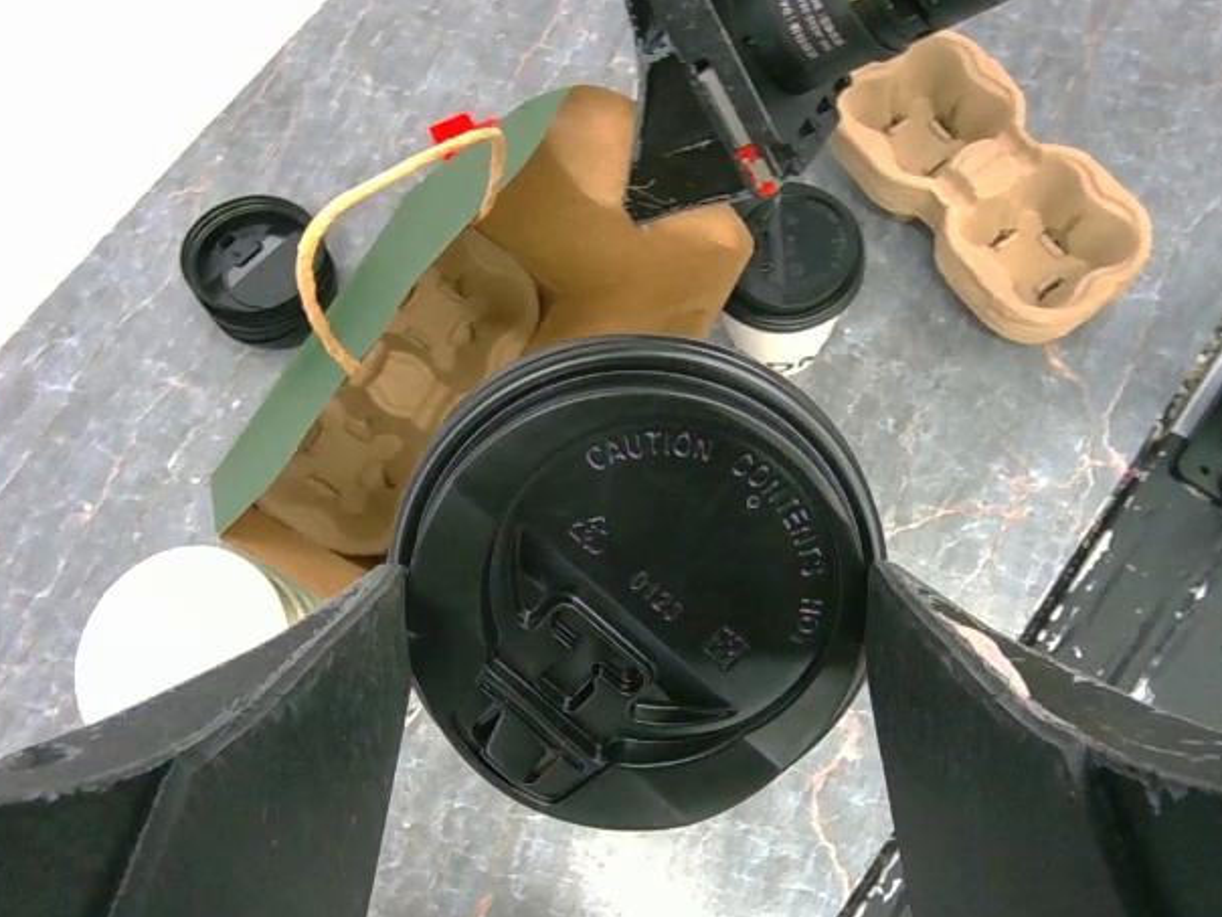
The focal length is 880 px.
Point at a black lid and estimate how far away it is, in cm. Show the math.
Pixel: (640, 533)
Edge pixels: (592, 823), (673, 340)
Size in pixels = √((673 − 592)² + (823 − 340)²) = 490 px
True size ≈ 8.4 cm
Distance = focal length × true size / size in pixels = 880 × 8.4 / 490 = 15.1 cm
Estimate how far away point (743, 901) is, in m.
0.496
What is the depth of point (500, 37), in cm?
68.0
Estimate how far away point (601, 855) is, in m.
0.511
